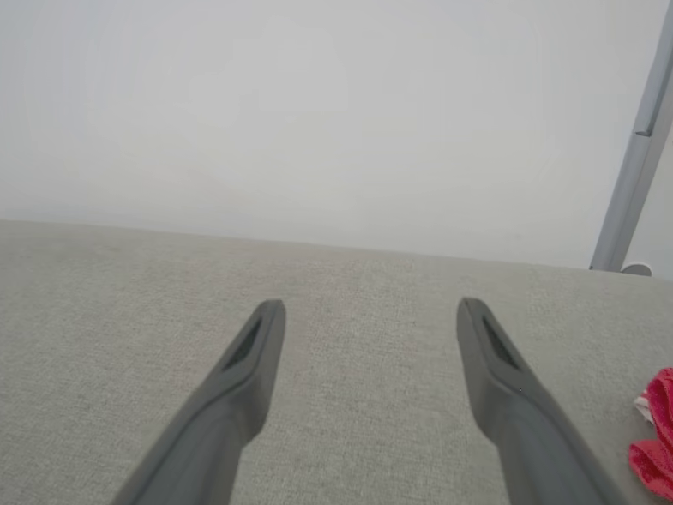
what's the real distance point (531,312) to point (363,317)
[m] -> The 3D distance between point (531,312) and point (363,317) comes to 0.138m.
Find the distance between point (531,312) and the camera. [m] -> The distance from the camera to point (531,312) is 0.338m.
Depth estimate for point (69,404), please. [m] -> The z-distance from the camera to point (69,404) is 0.268m.
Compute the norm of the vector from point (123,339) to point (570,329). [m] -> In the real scene, point (123,339) and point (570,329) are separated by 0.334m, point to point.
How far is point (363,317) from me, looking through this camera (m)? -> In this image, the depth of point (363,317) is roughly 0.330m.
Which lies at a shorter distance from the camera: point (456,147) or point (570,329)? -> Measured from the camera, the closer of point (456,147) and point (570,329) is point (570,329).
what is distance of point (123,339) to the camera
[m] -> Point (123,339) appears at a camera distance of 0.316m.
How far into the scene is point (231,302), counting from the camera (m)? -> From the look of it, point (231,302) is 0.351m from the camera.
